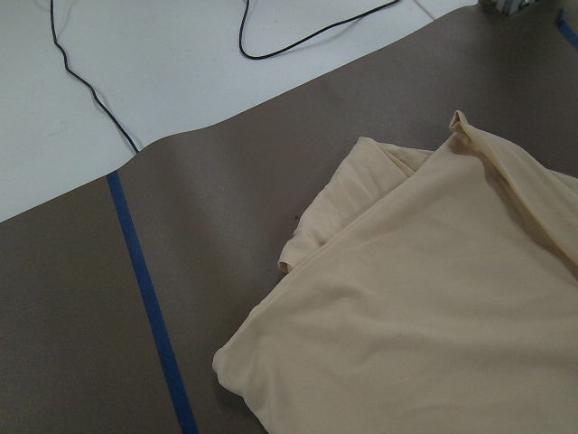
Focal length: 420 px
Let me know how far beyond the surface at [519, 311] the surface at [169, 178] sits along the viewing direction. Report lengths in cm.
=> 8.1
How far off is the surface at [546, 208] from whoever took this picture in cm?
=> 27.9
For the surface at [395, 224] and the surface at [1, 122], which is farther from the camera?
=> surface at [1, 122]
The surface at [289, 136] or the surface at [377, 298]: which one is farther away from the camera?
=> surface at [289, 136]
